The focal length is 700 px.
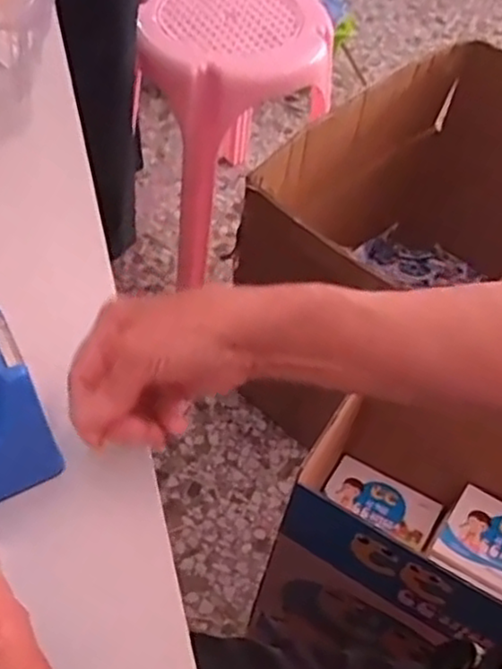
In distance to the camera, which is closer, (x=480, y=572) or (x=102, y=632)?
(x=102, y=632)

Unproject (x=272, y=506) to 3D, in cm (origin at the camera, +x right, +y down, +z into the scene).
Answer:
(3.4, 28.3, 112.0)

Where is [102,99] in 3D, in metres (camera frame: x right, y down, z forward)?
(-0.235, -0.358, 1.152)

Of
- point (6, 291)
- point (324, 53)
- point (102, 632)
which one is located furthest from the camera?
point (324, 53)

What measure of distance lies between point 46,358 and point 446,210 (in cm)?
98.1

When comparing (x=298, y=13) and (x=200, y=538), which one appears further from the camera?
(x=298, y=13)

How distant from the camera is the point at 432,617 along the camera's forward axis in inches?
25.43

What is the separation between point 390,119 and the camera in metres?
1.285

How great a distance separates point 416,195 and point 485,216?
0.433 ft

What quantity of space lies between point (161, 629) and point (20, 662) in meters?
0.116

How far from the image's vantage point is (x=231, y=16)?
1.228 meters

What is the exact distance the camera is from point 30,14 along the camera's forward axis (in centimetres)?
52.1

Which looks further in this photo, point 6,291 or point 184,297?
point 6,291

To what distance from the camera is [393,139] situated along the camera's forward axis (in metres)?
1.322

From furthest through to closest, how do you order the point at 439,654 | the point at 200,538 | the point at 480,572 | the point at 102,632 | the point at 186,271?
the point at 186,271 → the point at 200,538 → the point at 480,572 → the point at 439,654 → the point at 102,632

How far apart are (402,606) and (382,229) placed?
95.3 cm

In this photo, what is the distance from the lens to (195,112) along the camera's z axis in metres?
1.171

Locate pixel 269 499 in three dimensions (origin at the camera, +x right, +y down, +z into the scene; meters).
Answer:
(0.029, 0.273, 1.131)

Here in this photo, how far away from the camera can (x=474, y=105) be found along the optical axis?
123.7 centimetres

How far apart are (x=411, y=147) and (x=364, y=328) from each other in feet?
3.388

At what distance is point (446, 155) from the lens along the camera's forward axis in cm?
132.8

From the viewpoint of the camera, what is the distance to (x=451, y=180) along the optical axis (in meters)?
1.359

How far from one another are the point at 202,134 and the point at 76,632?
3.140 ft
